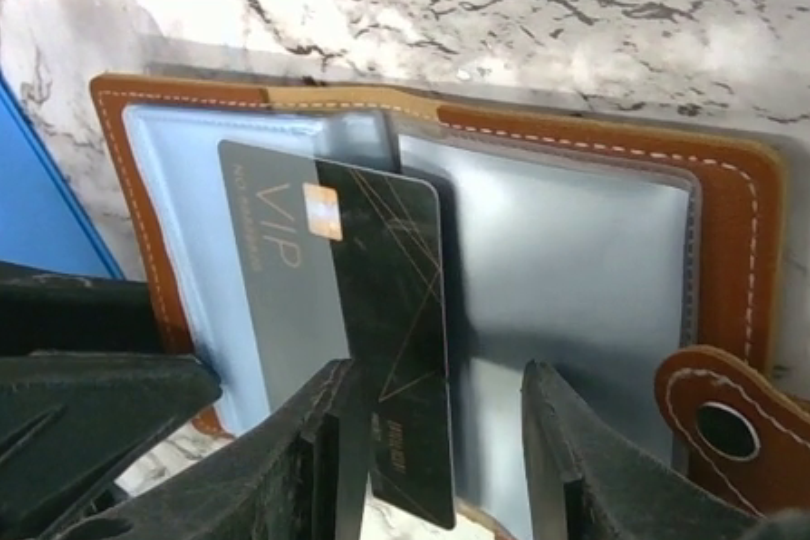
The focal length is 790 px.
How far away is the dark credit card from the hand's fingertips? 0.036 m
